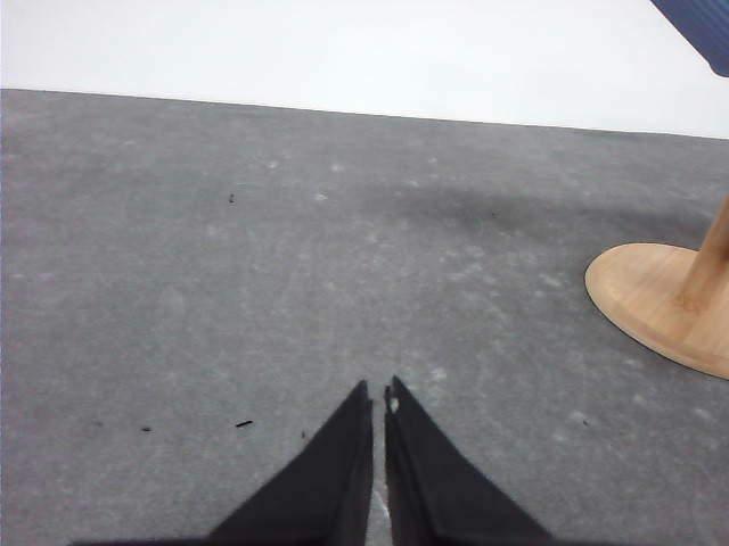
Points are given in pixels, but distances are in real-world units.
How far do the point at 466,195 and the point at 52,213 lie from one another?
1.172 feet

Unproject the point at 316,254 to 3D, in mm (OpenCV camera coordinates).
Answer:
(-48, -14, 392)

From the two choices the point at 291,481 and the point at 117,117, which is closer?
the point at 291,481

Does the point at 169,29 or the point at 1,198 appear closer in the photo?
the point at 1,198

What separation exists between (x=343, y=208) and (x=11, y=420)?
0.289 m

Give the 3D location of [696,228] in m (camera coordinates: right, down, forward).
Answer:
(0.304, -0.043, 0.499)

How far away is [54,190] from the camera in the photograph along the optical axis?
434 mm

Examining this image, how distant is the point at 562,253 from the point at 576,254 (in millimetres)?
12

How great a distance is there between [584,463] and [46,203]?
1.400 feet

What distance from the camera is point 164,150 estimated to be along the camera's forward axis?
530 millimetres

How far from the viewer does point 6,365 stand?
269 millimetres

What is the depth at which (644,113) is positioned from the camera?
0.747 metres

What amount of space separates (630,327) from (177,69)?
1.981 ft

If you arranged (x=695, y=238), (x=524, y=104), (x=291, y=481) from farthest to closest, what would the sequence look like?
(x=524, y=104), (x=695, y=238), (x=291, y=481)

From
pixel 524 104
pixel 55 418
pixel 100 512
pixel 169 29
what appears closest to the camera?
pixel 100 512

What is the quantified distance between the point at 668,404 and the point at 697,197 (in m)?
0.364

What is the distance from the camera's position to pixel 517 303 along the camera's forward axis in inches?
14.35

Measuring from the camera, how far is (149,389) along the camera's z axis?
266 mm

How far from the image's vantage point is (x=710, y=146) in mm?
737

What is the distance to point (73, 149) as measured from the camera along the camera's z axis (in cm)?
50.8

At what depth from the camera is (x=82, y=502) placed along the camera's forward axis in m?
0.212

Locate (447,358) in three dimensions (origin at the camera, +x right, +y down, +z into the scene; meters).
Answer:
(0.040, 0.051, 0.307)

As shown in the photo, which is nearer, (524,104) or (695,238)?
(695,238)
